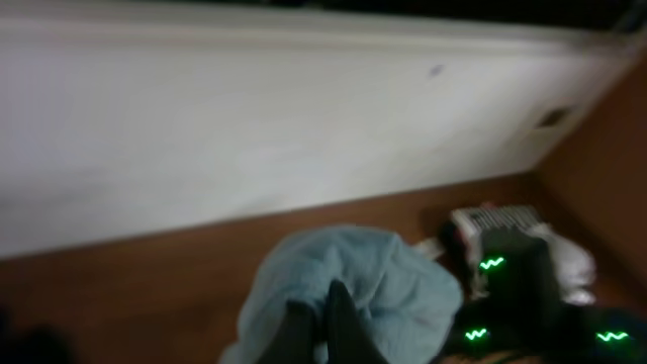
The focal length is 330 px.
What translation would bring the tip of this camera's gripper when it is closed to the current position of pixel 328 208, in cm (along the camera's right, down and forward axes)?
(0.9, 2.4, 63.6)

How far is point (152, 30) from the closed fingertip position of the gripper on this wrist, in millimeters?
381

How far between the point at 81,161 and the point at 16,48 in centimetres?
16.1

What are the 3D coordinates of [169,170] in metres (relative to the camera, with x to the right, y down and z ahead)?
(-0.242, -0.020, 0.512)

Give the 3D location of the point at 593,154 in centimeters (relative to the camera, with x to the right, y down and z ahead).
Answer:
(70.5, -7.5, 84.9)

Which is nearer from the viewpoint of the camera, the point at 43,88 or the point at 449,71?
the point at 43,88

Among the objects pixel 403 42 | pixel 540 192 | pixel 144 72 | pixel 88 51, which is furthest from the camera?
pixel 540 192

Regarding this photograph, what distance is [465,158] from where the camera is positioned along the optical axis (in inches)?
31.32

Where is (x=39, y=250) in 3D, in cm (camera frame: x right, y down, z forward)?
(-47.6, 11.3, 54.3)

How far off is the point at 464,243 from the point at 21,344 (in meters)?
0.734

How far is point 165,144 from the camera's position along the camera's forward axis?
18.58 inches

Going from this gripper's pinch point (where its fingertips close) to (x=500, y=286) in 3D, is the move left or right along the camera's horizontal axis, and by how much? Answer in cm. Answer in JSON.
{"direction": "right", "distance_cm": 17.0}

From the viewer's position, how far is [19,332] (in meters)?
0.463

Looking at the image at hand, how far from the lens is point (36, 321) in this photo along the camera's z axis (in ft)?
1.562

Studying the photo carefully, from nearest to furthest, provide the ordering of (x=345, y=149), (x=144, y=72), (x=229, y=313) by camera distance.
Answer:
(x=144, y=72), (x=229, y=313), (x=345, y=149)

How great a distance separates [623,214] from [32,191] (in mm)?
1204

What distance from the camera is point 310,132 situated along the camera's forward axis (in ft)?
1.822

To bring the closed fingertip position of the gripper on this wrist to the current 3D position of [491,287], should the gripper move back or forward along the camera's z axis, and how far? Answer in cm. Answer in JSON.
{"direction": "forward", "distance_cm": 22.4}

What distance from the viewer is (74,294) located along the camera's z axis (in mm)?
510

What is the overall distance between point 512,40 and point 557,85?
0.225 m

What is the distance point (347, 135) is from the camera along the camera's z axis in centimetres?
59.3

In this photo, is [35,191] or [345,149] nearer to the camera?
[35,191]

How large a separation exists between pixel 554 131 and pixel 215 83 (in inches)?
33.91

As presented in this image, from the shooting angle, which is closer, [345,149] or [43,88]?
[43,88]

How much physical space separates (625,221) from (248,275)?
2.989ft

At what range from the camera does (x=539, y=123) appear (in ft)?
2.616

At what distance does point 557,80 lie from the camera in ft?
2.252
